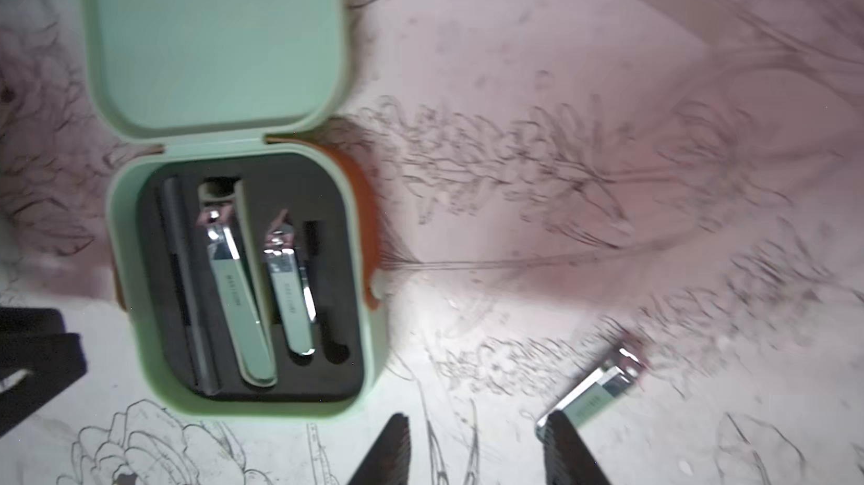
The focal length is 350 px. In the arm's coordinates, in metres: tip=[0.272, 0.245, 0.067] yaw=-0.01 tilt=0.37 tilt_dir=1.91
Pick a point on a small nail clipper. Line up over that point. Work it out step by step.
Small nail clipper: pixel (288, 274)
Going straight down, the gripper lands at: (497, 341)
Error right in the picture ≈ -0.084 m
Error up in the picture ≈ 0.029 m
Picture right, in the arm's axes = (cos(yaw), sin(yaw)) = (cos(-0.01), sin(-0.01)) = (1.000, -0.010)
Picture up, in the arm's axes = (-sin(yaw), cos(yaw)) = (0.010, 1.000)
Move = error right × picture right + error up × picture up = -0.084 × (1.000, -0.010) + 0.029 × (0.010, 1.000) = (-0.084, 0.030) m
Target = tip + move = (0.272, 0.245) + (-0.084, 0.030) = (0.188, 0.275) m
Distance to move = √((-0.084)² + 0.030²) = 0.089 m
Lined up already (within 0.02 m)? 0.089 ≥ 0.02, so no
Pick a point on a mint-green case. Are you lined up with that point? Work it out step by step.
Mint-green case: pixel (215, 9)
Going straight down, the gripper lands at: (497, 341)
Error right in the picture ≈ -0.116 m
Error up in the picture ≈ 0.129 m
Picture right, in the arm's axes = (cos(yaw), sin(yaw)) = (cos(-0.01), sin(-0.01)) = (1.000, -0.010)
Picture up, in the arm's axes = (-sin(yaw), cos(yaw)) = (0.010, 1.000)
Move = error right × picture right + error up × picture up = -0.116 × (1.000, -0.010) + 0.129 × (0.010, 1.000) = (-0.115, 0.130) m
Target = tip + move = (0.272, 0.245) + (-0.115, 0.130) = (0.157, 0.375) m
Distance to move = √((-0.115)² + 0.130²) = 0.174 m
Lined up (within 0.02 m)? 0.174 ≥ 0.02, so no
